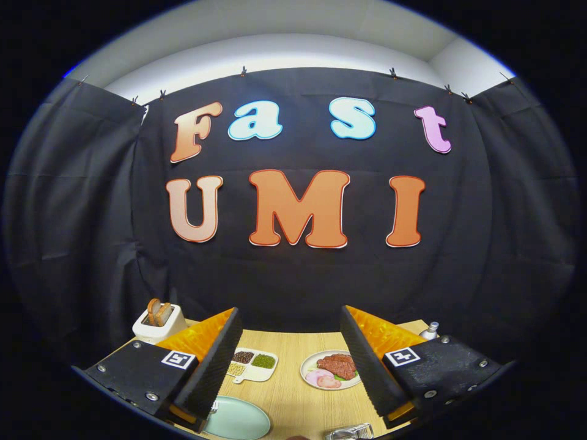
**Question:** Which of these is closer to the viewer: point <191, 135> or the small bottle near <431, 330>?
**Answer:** small bottle near <431, 330>

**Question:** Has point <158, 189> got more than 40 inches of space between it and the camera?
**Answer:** No.

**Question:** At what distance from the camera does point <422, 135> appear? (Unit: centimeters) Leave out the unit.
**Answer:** 59.3

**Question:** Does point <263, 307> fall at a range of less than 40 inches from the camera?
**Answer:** Yes.

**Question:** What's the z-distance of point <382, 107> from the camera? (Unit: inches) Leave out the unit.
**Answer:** 23.6

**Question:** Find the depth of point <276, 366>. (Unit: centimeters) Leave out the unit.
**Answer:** 46.9

